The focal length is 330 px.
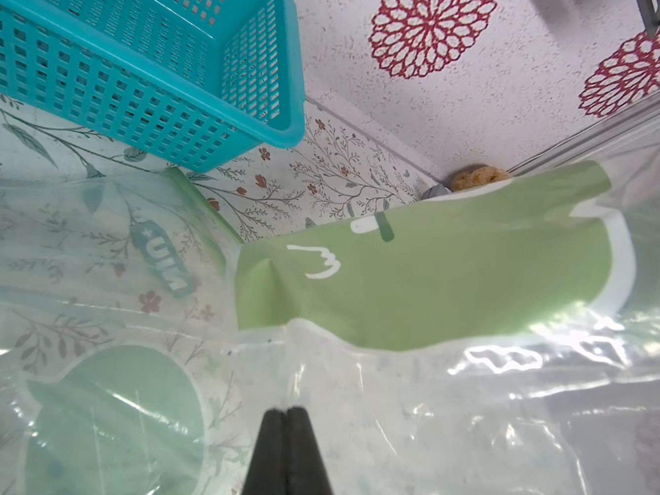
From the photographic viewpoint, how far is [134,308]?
217 millimetres

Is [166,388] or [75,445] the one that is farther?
[166,388]

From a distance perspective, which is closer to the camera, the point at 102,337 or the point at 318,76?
the point at 102,337

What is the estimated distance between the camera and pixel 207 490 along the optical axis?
20.9 centimetres

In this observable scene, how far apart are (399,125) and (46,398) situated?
0.601m

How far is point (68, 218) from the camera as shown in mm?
208

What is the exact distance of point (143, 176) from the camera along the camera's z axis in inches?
10.02

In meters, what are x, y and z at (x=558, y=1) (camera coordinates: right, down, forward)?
(0.301, -0.308, 0.472)

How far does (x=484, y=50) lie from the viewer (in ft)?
1.697

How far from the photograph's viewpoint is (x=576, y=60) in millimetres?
562

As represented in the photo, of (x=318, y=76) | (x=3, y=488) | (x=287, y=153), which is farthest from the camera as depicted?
(x=318, y=76)

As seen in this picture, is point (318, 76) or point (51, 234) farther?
point (318, 76)

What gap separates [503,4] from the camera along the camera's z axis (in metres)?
0.463

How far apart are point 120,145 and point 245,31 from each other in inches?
7.71

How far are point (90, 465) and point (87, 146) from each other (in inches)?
7.98

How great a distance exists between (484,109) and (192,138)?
1.822 feet

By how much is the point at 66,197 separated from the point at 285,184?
0.209m

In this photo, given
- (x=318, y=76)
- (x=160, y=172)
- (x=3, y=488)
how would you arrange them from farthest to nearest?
1. (x=318, y=76)
2. (x=160, y=172)
3. (x=3, y=488)

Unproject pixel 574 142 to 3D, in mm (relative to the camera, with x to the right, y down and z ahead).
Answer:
(496, -204, 739)

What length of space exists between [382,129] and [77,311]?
0.545 metres

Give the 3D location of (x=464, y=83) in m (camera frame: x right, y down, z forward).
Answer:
(0.217, -0.252, 0.567)

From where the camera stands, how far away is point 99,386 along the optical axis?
189mm

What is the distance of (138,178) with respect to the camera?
0.825 feet
